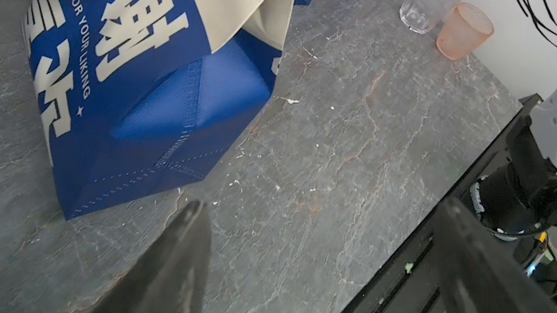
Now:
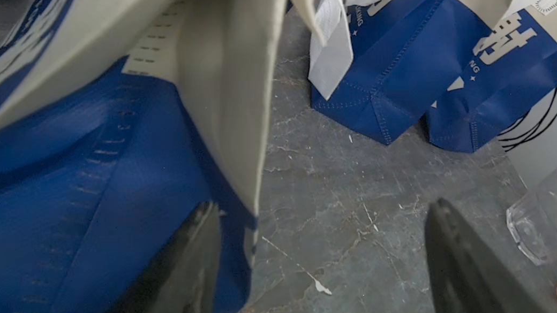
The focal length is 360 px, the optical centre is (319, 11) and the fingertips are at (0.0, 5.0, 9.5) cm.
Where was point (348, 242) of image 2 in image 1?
[300, 72]
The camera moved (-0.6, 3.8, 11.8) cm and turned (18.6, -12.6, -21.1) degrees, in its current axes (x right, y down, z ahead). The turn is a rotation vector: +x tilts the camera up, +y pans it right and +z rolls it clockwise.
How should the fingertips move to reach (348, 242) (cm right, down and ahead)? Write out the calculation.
Match in image 1: (300, 72)
Lens distortion: small, but non-square pixels can throw off triangulation
Depth by eye ≈ 31.8 cm
Right of the camera ≈ 2.5 cm
Down from the camera ≈ 19.1 cm
From the fingertips = (right, down, depth) - fingertips = (2.5, 19.1, 31.8) - (0.0, 5.0, 9.5) = (2.5, 14.1, 22.3) cm
Would the fingertips close on that exact spot? no
